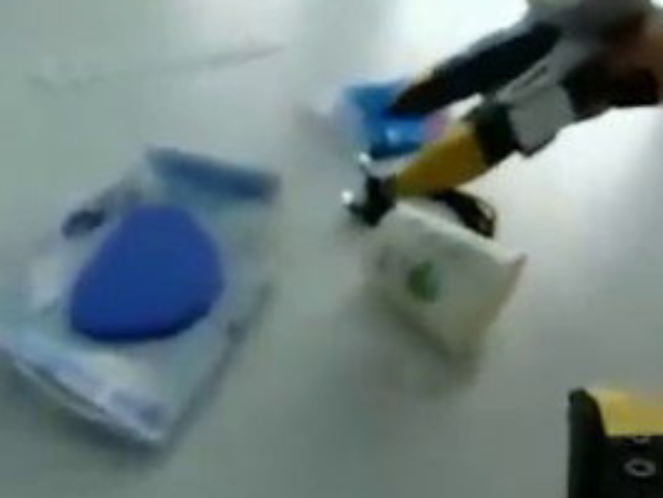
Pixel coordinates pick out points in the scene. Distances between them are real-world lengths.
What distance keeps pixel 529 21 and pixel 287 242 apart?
0.208m

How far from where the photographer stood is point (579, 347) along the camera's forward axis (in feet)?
1.103

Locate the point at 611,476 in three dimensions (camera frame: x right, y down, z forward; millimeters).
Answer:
(50, 41, 77)

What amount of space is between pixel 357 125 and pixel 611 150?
0.396m

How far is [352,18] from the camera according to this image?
772mm

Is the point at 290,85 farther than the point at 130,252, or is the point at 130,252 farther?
the point at 290,85

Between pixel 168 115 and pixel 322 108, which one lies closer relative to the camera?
pixel 168 115

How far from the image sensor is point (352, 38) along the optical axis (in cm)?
70.0

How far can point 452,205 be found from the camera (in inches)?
16.83

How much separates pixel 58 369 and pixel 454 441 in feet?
0.648

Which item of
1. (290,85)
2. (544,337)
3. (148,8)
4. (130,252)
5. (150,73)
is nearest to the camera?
(130,252)

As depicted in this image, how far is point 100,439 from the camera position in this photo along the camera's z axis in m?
0.213

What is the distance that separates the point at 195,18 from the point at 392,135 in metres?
0.347

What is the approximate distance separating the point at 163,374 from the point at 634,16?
0.304 m

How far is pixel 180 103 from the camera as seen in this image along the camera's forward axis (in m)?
0.451

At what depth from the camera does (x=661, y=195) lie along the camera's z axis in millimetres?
563

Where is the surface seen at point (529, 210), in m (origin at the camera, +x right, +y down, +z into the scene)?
(0.180, -0.030, 0.456)

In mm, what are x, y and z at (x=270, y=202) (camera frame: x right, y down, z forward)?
(-42, -32, 365)

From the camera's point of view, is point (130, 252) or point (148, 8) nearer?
point (130, 252)

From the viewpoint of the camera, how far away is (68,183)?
0.334m

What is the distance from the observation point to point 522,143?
27.1 centimetres

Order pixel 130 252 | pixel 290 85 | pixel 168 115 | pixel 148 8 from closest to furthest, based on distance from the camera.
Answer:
pixel 130 252 < pixel 168 115 < pixel 290 85 < pixel 148 8

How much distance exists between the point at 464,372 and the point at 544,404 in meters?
0.056
